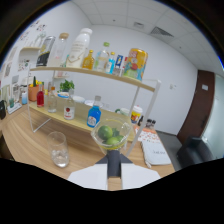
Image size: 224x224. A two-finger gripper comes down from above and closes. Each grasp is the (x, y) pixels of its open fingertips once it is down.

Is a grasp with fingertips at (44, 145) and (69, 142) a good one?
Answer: Yes

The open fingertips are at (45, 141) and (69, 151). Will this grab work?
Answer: Yes

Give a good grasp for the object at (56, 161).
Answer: [[44, 146], [69, 143]]

